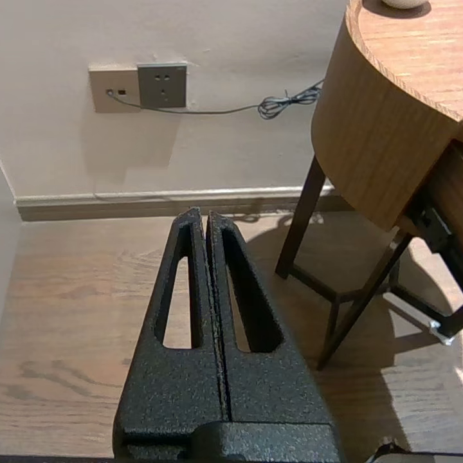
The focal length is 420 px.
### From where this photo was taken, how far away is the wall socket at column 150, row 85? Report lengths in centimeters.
75.9 centimeters.

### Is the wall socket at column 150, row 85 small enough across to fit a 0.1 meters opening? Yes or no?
Yes.

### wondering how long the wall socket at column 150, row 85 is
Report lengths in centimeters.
17.5 centimeters.

